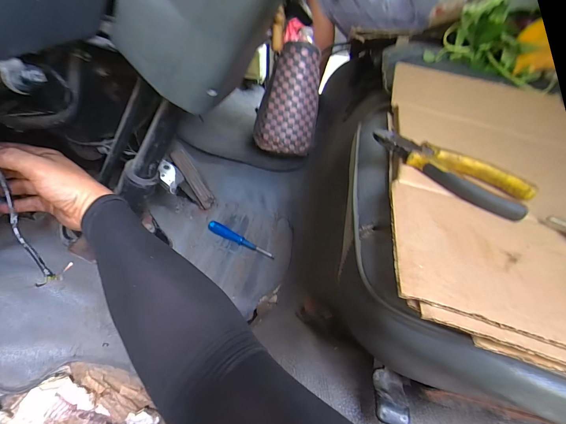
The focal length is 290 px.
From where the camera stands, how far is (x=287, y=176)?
890 mm

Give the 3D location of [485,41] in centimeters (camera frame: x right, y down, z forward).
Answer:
(36.7, -31.0, 53.2)

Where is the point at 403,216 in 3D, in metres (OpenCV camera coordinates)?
(0.097, 0.004, 0.236)

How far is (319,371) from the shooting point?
0.305 m

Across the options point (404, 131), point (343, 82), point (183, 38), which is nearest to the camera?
point (183, 38)

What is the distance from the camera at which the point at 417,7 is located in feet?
2.985

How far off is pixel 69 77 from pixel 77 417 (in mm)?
550

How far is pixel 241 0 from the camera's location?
27.8 cm

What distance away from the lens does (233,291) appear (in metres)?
0.648

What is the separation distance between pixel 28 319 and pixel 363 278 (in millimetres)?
605

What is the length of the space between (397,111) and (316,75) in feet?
1.536

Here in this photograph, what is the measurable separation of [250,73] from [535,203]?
1.308 meters

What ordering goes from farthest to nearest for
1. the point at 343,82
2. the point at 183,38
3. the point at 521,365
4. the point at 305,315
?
the point at 343,82 → the point at 305,315 → the point at 183,38 → the point at 521,365

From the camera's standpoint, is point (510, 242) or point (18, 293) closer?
point (510, 242)

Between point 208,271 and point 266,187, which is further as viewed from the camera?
point 266,187

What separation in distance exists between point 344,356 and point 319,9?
1.136 metres

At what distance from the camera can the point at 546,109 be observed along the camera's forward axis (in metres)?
0.471

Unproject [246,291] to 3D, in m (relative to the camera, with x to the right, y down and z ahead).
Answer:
(-0.081, 0.175, 0.648)

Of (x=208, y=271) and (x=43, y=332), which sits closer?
(x=43, y=332)

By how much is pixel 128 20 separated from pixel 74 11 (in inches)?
1.95

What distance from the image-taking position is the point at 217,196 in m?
0.849

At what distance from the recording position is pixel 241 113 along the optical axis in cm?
127.1

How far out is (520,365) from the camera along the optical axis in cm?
17.9
